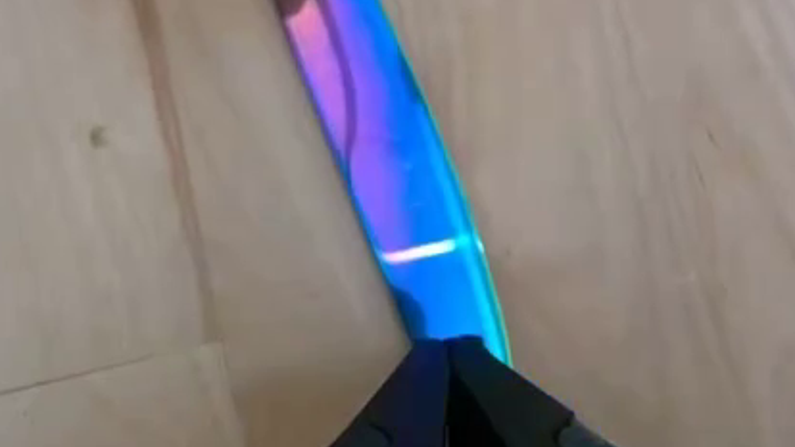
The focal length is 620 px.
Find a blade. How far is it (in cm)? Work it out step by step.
Location: (379, 127)
Edges: (333, 150), (429, 111)
Span in the image = sqrt((429 - 333)**2 + (150 - 111)**2) = 104 px
True span ~ 1.9 cm
Depth = focal length * true span / span in the image = 620 * 1.9 / 104 = 11.3 cm
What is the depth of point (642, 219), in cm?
12.1
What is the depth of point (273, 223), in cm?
11.5
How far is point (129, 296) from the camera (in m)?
0.110
